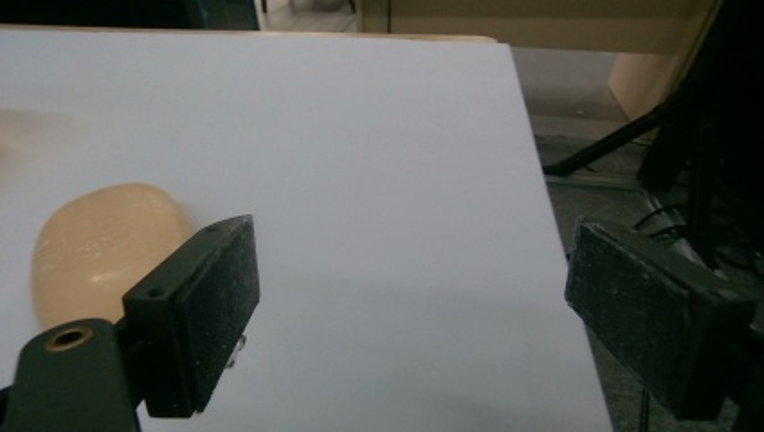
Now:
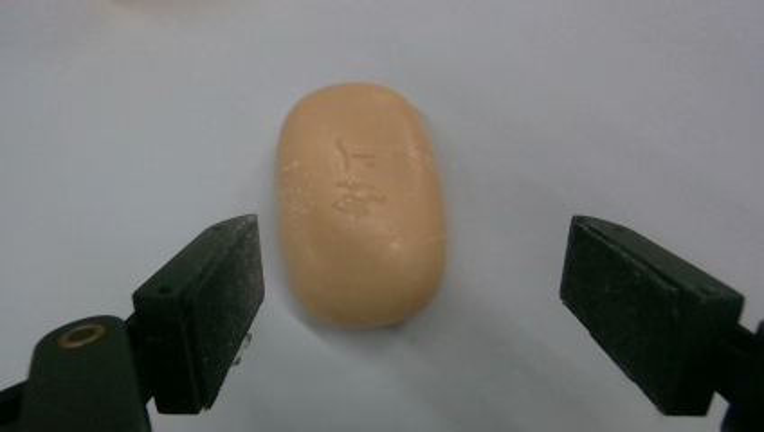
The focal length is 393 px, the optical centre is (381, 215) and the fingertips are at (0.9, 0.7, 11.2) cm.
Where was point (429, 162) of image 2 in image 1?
[173, 210]
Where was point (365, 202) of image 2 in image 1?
[111, 241]
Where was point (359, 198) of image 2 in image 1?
[105, 241]
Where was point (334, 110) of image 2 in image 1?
[86, 201]
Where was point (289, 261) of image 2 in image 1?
[39, 305]
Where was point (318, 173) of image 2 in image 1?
[68, 238]
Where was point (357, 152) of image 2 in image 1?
[104, 216]
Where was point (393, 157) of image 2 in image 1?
[136, 210]
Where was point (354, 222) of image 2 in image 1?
[100, 255]
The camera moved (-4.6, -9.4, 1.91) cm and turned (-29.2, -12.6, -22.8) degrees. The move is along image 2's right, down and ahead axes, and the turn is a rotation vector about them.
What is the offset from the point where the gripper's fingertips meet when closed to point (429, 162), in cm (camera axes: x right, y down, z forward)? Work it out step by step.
In image 1: (173, 210)
Lens distortion: small
Corrected for the turn = (173, 210) rotated by (29.2, 12.6, 22.8) degrees = (306, -74)
Parallax in y = -74 - 162 = -236 px
Pixels from centre = -74 - 215 = -289 px
Depth = (focal length × move down - pixels from centre × move ahead) / parallax = (393 × (-9.4) - (-289) × 1.91) / (-236) = (-3694.2 - (-551.99)) / (-236) = -3142.21 / (-236) = 13.3 cm
Right of the camera = (x - centre x) × depth / focal length = (429 - 381) × 13.3 / 393 = 1.6 cm
Down from the camera = (y - centre y) × depth / focal length = (162 - 215) × 13.3 / 393 = -1.8 cm
From the fingertips = (right, down, depth) - fingertips = (1.6, -1.8, 13.3) - (0.9, 0.7, 11.2) = (0.7, -2.5, 2.1) cm
Would closing now pinch that exact spot? no
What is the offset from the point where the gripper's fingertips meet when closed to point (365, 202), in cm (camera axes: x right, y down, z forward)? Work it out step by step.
In image 1: (111, 241)
Lens distortion: small
Corrected for the turn = (111, 241) rotated by (29.2, 12.6, 22.8) degrees = (242, -58)
Parallax in y = -58 - 202 = -260 px
Pixels from centre = -58 - 215 = -273 px
Depth = (focal length × move down - pixels from centre × move ahead) / parallax = (393 × (-9.4) - (-273) × 1.91) / (-260) = (-3694.2 - (-521.43)) / (-260) = -3172.77 / (-260) = 12.2 cm
Right of the camera = (x - centre x) × depth / focal length = (365 - 381) × 12.2 / 393 = -0.5 cm
Down from the camera = (y - centre y) × depth / focal length = (202 - 215) × 12.2 / 393 = -0.4 cm
From the fingertips = (right, down, depth) - fingertips = (-0.5, -0.4, 12.2) - (0.9, 0.7, 11.2) = (-1.4, -1.1, 1.0) cm
Would closing now pinch that exact spot? maybe
